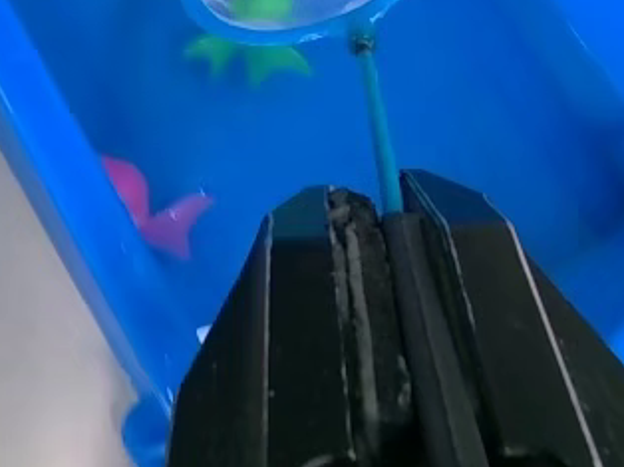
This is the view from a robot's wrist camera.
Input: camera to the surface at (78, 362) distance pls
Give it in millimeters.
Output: About 202 mm.
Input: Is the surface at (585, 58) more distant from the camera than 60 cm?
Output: No.
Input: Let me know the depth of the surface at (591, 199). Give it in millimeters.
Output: About 256 mm.
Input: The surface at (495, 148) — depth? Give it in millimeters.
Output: About 250 mm.
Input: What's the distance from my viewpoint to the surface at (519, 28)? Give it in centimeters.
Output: About 26.0 cm.
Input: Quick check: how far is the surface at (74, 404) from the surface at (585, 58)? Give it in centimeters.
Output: About 19.5 cm.
